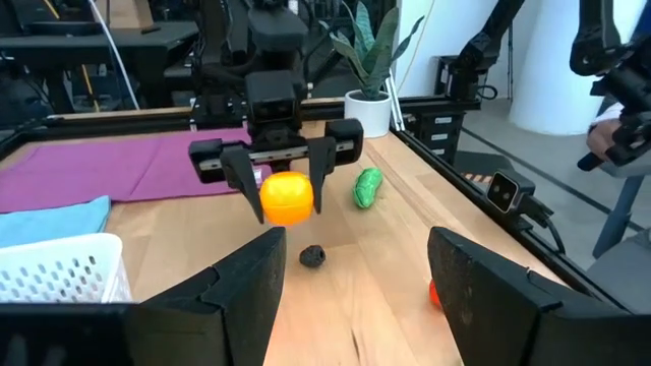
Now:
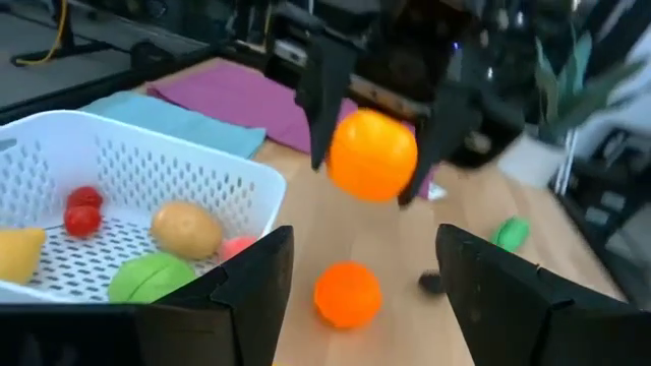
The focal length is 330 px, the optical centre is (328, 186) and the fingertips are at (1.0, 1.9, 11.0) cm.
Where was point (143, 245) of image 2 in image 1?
out of view
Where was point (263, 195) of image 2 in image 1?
[106, 263]
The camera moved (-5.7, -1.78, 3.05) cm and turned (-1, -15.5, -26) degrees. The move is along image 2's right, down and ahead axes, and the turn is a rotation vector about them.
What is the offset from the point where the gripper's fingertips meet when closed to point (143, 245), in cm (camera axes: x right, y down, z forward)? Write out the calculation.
Same point in image 1: out of view, so can't triangulate
Depth by eye ≈ 27.2 cm
Right of the camera ≈ -15.4 cm
Down from the camera ≈ 4.9 cm
Offset = (right, down, depth) - fingertips = (-15.4, 4.9, 27.2) - (1.0, 1.9, 11.0) = (-16.4, 3.0, 16.2) cm
Between the fingers? no
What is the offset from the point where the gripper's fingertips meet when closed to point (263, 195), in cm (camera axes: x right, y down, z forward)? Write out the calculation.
Same point in image 1: (106, 263)
Lens distortion: small
Corrected for the turn = (106, 263) rotated by (1, 15.5, 26) degrees = (208, 175)
Shift in x = 208 - 263 = -55 px
Pixels from centre = 208 - 328 = -120 px
Depth = (focal length · move right - pixels from centre · move ahead) / shift = (330 · (-5.7) - (-120) · 3.05) / (-55) = (-1881 - (-366)) / (-55) = -1515 / (-55) = 27.5 cm
Right of the camera = (x - centre x) · depth / focal length = (263 - 328) · 27.5 / 330 = -5.4 cm
Down from the camera = (y - centre y) · depth / focal length = (195 - 186) · 27.5 / 330 = 0.8 cm
Offset = (right, down, depth) - fingertips = (-5.4, 0.8, 27.5) - (1.0, 1.9, 11.0) = (-6.4, -1.1, 16.5) cm
Between the fingers? no
